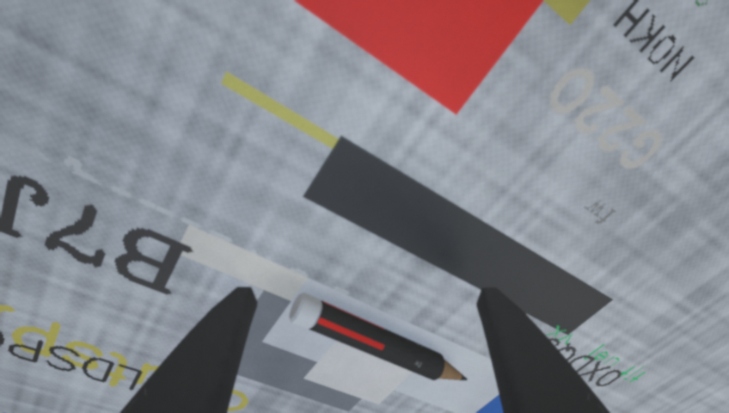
Operator: What's the depth to the marker at 370,338 in meters? Round it.
Robot: Approx. 0.14 m
Operator: Measure how far the point at 328,11 and the marker at 370,338 are from each other. [meters] Round it.
Robot: Approx. 0.11 m
Operator: Work out how far the point at 656,9 is from the camera's viewpoint. [meters] Round it.
Robot: Approx. 0.10 m
Operator: Distance, the point at 656,9 to the point at 38,43 in meters? Round it.
Robot: Approx. 0.17 m
Operator: Measure how far the point at 242,223 and the point at 229,142 are from each other. [meters] Round it.
Robot: Approx. 0.03 m
